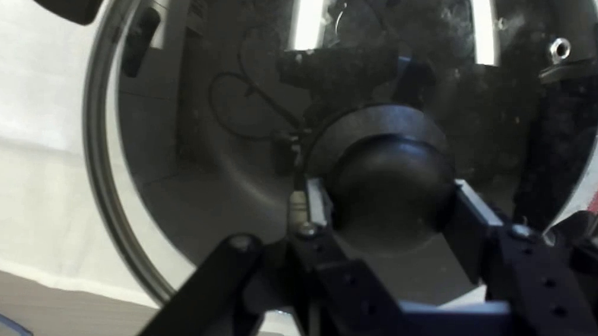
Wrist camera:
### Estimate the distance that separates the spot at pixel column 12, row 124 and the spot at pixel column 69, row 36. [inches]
3.5

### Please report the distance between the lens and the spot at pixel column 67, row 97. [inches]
13.1

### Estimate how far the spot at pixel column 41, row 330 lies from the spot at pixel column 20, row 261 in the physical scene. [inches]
3.0

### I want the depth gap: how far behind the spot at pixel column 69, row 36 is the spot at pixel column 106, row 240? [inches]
2.6

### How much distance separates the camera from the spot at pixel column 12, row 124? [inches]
13.5

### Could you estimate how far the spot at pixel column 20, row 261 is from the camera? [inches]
15.4

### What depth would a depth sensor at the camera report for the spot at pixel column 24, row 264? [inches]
15.5

